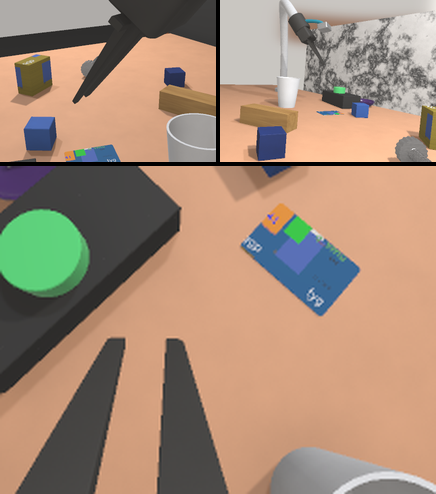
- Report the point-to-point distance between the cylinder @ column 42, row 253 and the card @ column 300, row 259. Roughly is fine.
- approx. 20 cm
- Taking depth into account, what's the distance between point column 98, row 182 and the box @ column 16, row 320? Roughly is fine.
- approx. 11 cm
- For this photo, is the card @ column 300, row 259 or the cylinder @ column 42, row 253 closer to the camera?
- the cylinder
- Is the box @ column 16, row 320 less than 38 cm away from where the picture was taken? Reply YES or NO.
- YES
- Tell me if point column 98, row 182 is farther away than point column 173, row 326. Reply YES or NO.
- NO
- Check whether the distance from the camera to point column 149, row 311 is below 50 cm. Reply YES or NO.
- YES
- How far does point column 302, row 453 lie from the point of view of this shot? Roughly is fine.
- approx. 29 cm
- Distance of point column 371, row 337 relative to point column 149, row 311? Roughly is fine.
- approx. 18 cm
